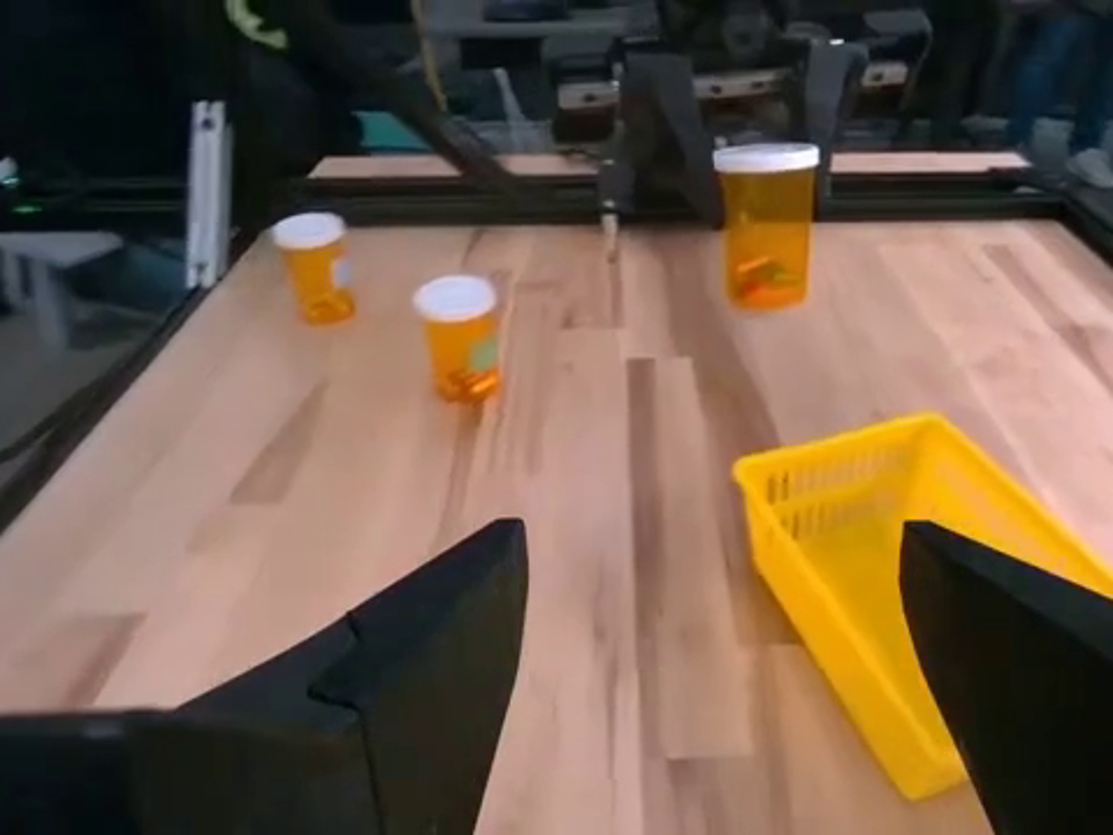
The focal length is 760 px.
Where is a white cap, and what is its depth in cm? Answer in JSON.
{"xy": [745, 158], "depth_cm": 30.7}
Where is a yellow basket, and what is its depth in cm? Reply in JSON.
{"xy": [838, 488], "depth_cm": 36.0}
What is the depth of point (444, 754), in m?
0.075
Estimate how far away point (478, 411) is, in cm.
45.9
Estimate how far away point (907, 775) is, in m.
0.263
